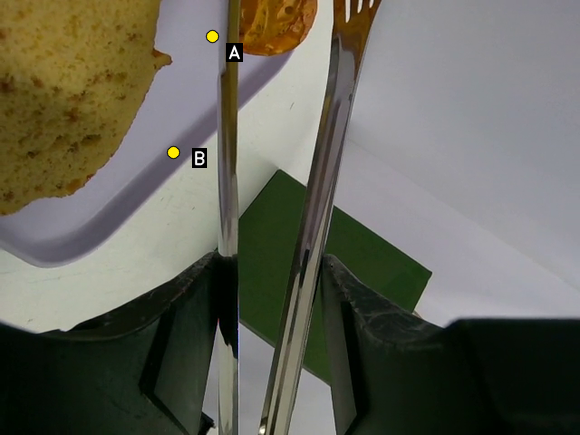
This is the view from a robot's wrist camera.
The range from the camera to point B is 21.0 cm.
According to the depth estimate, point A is 18.2 cm from the camera.
